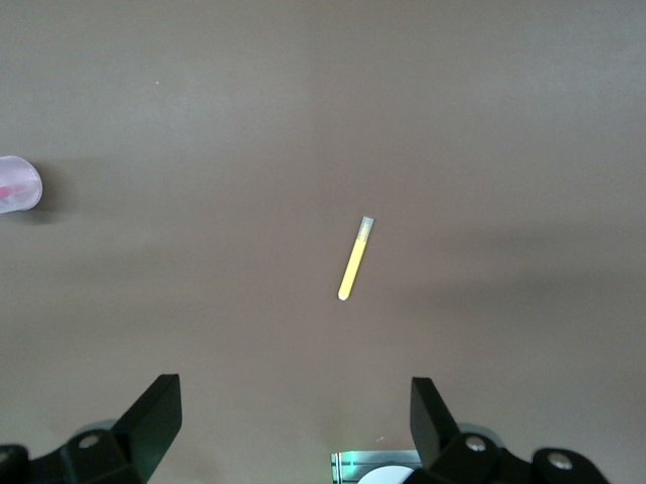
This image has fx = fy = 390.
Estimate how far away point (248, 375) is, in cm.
64.8
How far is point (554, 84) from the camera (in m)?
0.519
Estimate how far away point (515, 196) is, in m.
0.556
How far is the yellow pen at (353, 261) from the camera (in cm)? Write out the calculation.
Actual size ≈ 13.3 cm
Edges: (341, 300), (368, 218)
Size in pixels = √((368 − 341)² + (300 − 218)²) = 86 px
Distance from the camera = focal length × actual size ÷ size in pixels = 390 × 13.3 ÷ 86 = 60.3 cm
